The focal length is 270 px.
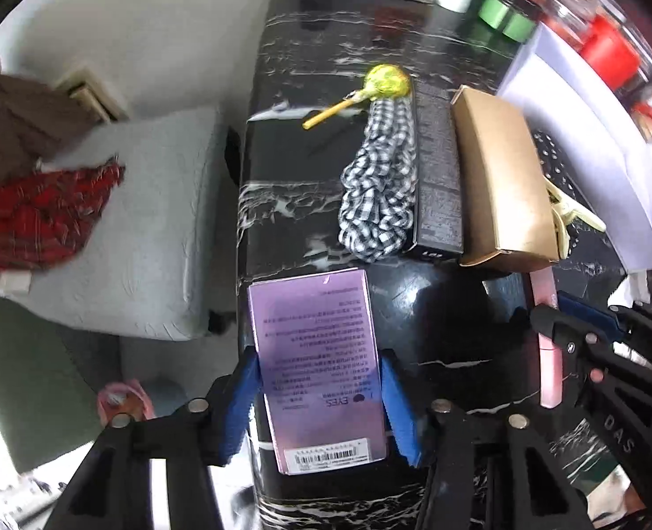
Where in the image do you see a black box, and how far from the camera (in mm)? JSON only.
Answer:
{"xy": [437, 169], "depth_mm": 122}

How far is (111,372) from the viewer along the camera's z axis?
0.631m

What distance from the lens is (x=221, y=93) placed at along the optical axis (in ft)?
1.690

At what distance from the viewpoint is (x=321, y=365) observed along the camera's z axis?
0.105 metres

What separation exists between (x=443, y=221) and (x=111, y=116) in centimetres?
78.8

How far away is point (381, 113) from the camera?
0.394ft

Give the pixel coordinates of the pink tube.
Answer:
(548, 358)

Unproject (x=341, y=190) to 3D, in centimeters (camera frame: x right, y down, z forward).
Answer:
(0.8, -3.9, 13.8)

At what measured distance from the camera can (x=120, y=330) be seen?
0.385m

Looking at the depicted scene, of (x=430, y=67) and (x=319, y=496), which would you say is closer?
(x=319, y=496)

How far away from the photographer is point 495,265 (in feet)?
0.382

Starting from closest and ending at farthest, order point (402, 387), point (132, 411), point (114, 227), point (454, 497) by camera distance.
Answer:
point (454, 497) → point (402, 387) → point (114, 227) → point (132, 411)

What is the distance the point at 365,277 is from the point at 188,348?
87.3cm

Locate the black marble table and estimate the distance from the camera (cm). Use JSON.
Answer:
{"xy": [299, 173], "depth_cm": 13.9}

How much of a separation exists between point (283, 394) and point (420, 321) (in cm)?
7.4

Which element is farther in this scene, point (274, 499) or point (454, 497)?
point (274, 499)

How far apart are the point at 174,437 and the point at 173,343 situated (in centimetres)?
90.0

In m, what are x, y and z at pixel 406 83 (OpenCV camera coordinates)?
(0.049, -0.110, 0.133)

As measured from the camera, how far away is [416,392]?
82 millimetres

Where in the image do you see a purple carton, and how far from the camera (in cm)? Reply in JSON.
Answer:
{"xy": [318, 372], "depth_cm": 10.4}

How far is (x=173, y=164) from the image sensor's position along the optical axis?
1.440 feet
